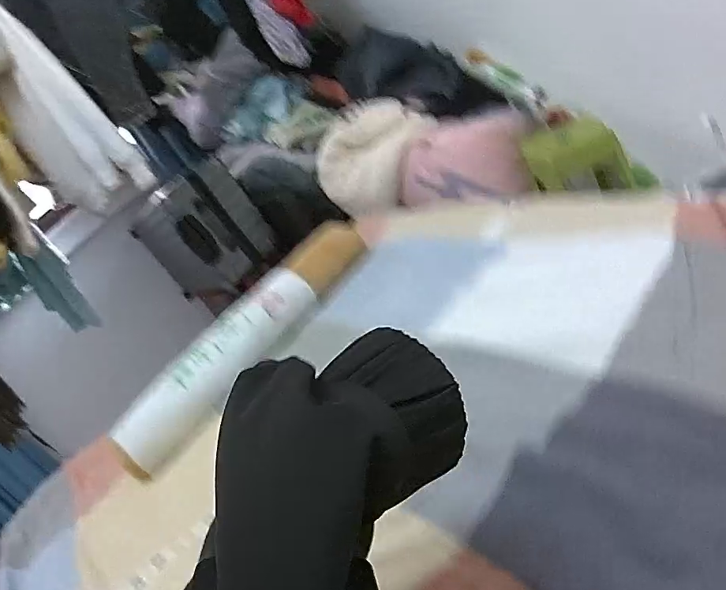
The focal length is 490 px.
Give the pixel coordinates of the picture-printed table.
I can't find the picture-printed table in this picture.
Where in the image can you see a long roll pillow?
x=230, y=345
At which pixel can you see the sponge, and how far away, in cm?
I can't find the sponge in this picture.
